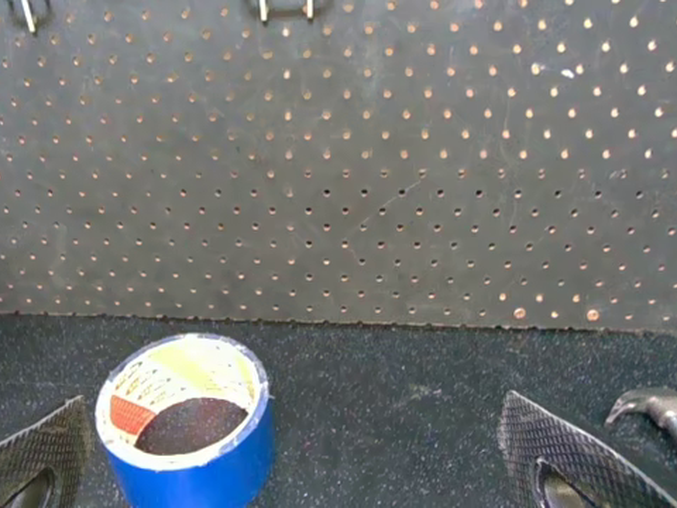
Tell me how to nudge the arm so it's aiming right at the blue tape roll at (215, 477). -> 3.9 centimetres left, then 11.8 centimetres down
Which horizontal and vertical shift centers the end effector on the hammer at (669, 407)? -> 21.1 centimetres right, then 12.5 centimetres down
Would moving the gripper 7 centimetres in its pointing direction leave it still before the hammer at (669, 407)? -> Yes
In the approach direction, what's the distance between the fingertips and the blue tape roll at (215, 477)? -> 6.7 centimetres
13 centimetres forward along the gripper axis — would that still leave it short of the pegboard at (436, 162)? -> Yes
How far is the pegboard at (436, 162) displaced sideways from the gripper fingers? -> 8.8 centimetres right
